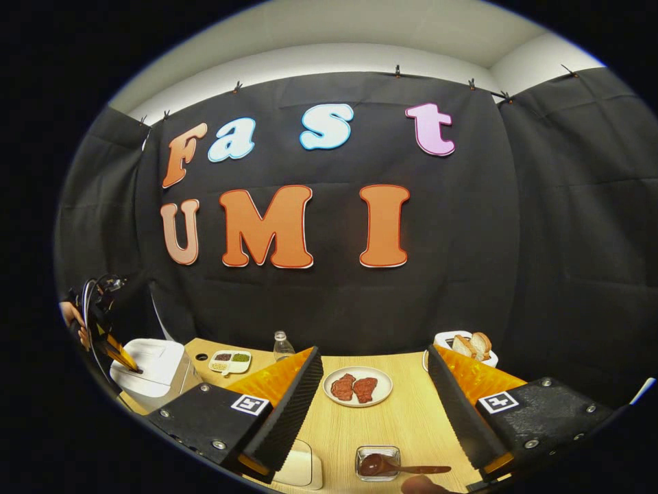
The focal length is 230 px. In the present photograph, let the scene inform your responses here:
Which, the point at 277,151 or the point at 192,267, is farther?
the point at 192,267

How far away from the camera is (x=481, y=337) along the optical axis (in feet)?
1.200

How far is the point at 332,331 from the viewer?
0.723 meters

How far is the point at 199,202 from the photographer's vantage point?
29.05 inches

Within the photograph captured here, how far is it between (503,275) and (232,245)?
100.2cm

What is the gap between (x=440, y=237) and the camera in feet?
2.136

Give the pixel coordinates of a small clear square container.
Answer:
(392, 455)

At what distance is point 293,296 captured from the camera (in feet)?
2.398

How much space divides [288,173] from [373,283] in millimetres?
498

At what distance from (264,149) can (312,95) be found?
0.304 meters

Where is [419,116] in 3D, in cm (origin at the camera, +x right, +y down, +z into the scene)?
(30.5, -55.3, 63.1)

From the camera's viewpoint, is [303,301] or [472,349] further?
[303,301]

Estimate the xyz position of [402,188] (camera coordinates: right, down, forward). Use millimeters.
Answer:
(230, -216, 654)

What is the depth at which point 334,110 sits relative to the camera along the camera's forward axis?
2.150ft

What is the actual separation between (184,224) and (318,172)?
0.584 meters

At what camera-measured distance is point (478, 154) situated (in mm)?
619

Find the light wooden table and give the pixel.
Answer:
[406, 418]

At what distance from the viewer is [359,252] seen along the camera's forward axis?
0.688 m
